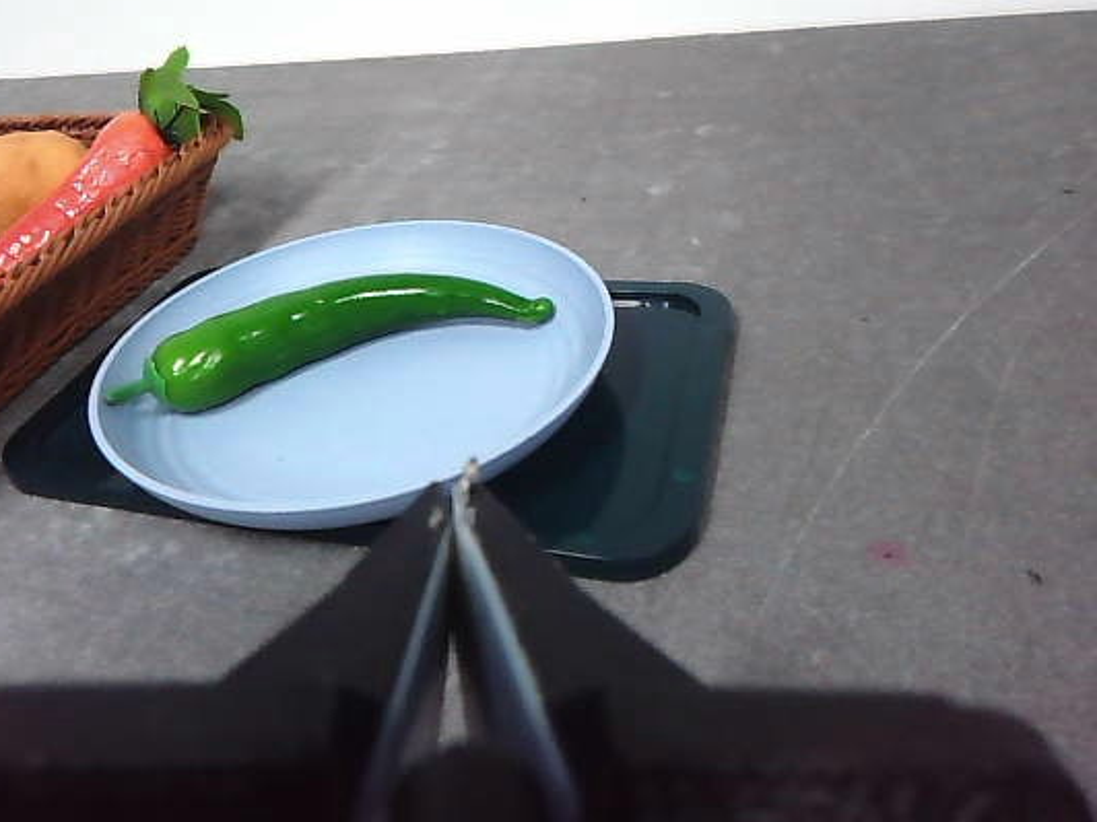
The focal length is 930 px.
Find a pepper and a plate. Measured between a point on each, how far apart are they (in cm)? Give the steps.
Pepper: pixel (246, 349), depth ≈ 36.7 cm
Plate: pixel (335, 443), depth ≈ 34.4 cm
Difference in the image plane ≈ 5.1 cm
Depth difference = 36.7 − 34.4 = 2.3 cm
Straight-line distance = √(difference in the image plane² + depth difference²) = √(5.1² + 2.3²) = 5.6 cm
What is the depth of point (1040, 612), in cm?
24.7
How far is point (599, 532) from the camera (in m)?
0.288
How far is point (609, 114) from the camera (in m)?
0.607
